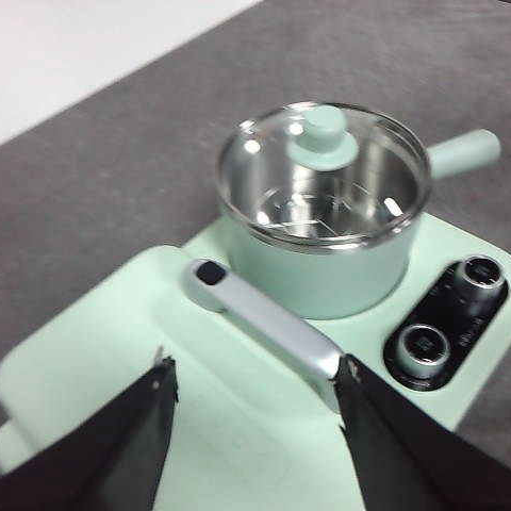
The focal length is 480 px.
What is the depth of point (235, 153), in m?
0.375
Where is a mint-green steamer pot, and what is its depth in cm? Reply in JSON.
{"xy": [299, 162], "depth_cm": 34.2}
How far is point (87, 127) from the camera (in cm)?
66.3
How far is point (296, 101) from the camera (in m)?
0.671
